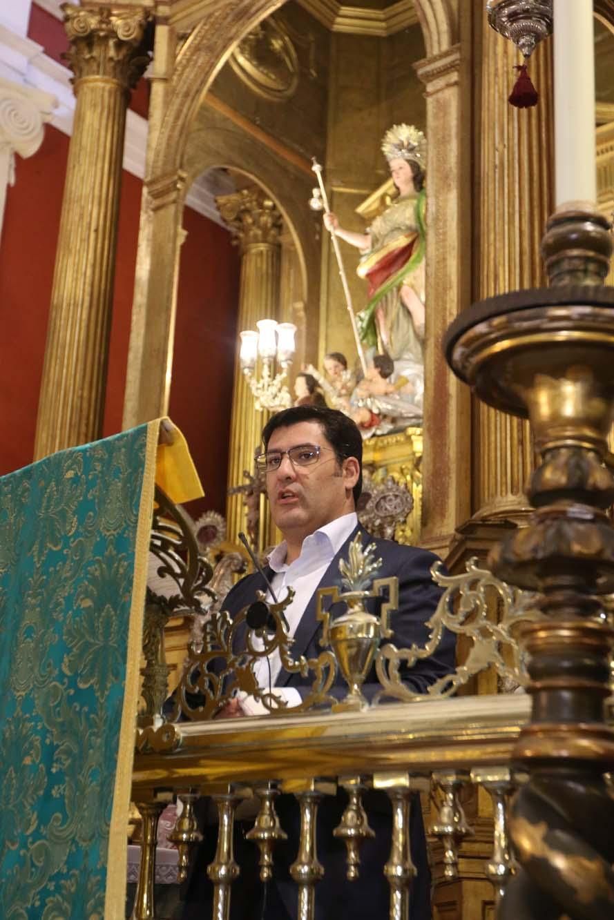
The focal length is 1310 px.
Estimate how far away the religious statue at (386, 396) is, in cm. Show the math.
Opposite edges: (384, 353), (384, 434)
Physical size ≈ 29.5 cm
Apparent size = 434 - 353 = 81 px
Depth = focal length × physical size / apparent size = 1310 × 29.5 / 81 = 477.1 cm
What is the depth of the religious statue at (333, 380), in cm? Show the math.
Opposite edges: (315, 368), (346, 415)
Physical size ≈ 22.0 cm
Apparent size = √((346 - 315)² + (415 - 368)²) = 56 px
Depth = focal length × physical size / apparent size = 1310 × 22.0 / 56 = 514.6 cm
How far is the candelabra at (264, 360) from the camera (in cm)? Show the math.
Opposite edges: (268, 318), (262, 411)
Physical size ≈ 38.1 cm
Apparent size = √((268 - 262)² + (411 - 318)²) = 93 px
Depth = focal length × physical size / apparent size = 1310 × 38.1 / 93 = 536.7 cm
